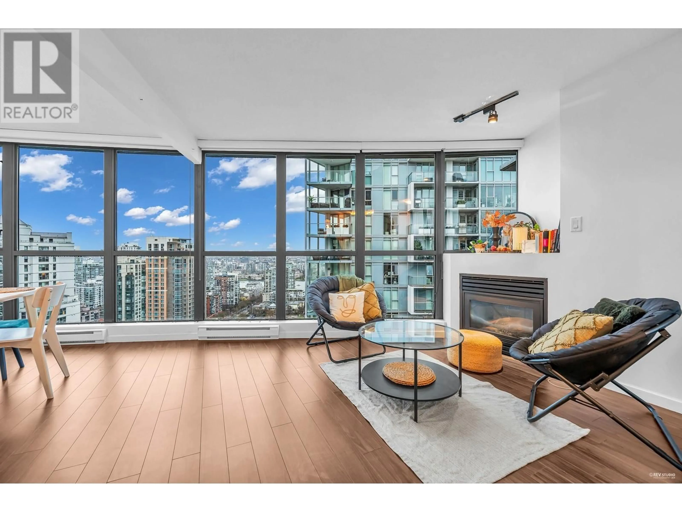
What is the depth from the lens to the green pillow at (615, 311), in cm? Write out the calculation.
Opposite edges: (603, 298), (630, 323)
True size parallel to the image plane ≈ 24.5 cm
Apparent size = sqrt((630 - 603)^2 + (323 - 298)^2) = 37 px
Focal length ≈ 280 px
Depth = focal length * true size / apparent size = 280 * 24.5 / 37 = 185.4 cm
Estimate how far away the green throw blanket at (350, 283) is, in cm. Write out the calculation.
Opposite edges: (338, 284), (364, 281)
True size parallel to the image plane ≈ 32.9 cm
Apparent size = sqrt((364 - 338)^2 + (284 - 281)^2) = 26 px
Depth = focal length * true size / apparent size = 280 * 32.9 / 26 = 354.3 cm
